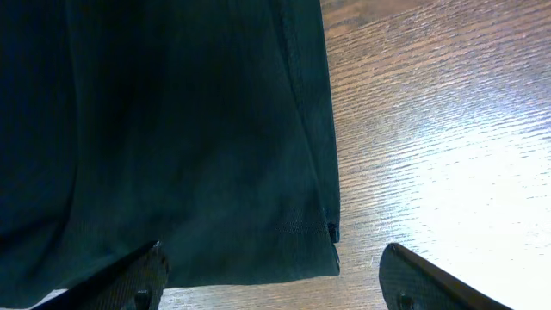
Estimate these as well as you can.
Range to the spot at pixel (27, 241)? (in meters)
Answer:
0.198 meters
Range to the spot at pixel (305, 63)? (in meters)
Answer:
0.144 meters
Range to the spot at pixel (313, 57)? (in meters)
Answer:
0.142 meters
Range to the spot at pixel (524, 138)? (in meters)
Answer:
0.140 meters
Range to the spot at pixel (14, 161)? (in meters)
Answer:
0.180 meters
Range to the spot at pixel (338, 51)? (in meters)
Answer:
0.141 meters
